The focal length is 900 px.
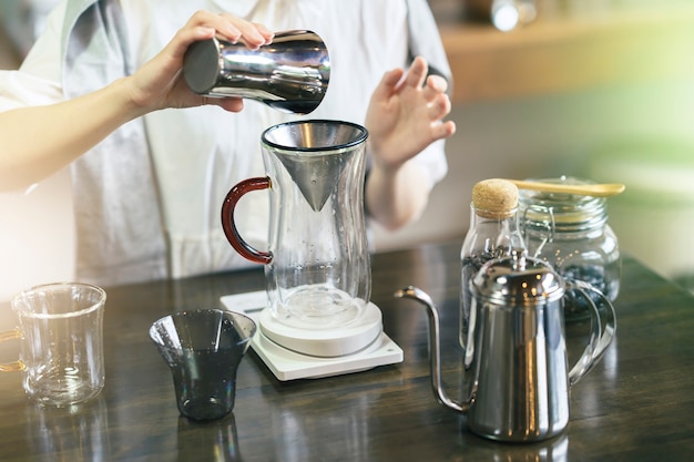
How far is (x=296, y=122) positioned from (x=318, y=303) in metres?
0.24

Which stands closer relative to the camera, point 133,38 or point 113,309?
point 113,309

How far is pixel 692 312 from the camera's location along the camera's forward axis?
51.1 inches

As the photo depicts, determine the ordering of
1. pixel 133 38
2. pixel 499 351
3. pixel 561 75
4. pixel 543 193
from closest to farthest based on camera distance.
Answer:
pixel 499 351, pixel 543 193, pixel 133 38, pixel 561 75

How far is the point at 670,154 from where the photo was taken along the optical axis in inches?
126

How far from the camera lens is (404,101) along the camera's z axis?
1451mm

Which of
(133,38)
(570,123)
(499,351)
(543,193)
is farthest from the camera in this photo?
(570,123)

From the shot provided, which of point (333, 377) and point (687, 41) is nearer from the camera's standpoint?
point (333, 377)

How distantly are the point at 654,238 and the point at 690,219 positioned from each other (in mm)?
164

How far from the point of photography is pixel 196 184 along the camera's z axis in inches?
64.8

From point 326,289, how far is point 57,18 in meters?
0.71

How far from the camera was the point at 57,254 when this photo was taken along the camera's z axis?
2.05 metres

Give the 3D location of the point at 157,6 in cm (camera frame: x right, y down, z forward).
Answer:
(-33, -40, 158)

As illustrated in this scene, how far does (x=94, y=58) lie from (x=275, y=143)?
0.55 meters

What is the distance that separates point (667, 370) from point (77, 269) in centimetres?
107

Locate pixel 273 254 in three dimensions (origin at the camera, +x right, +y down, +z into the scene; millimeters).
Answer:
(-96, 30, 1167)

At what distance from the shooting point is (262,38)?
3.52ft

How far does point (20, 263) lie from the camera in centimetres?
209

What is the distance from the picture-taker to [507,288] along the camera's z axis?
94cm

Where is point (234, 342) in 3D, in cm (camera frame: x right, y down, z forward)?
(-13, 13, 106)

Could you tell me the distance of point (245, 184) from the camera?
114cm

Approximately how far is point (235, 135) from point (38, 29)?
78cm

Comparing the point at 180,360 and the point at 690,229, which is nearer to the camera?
the point at 180,360
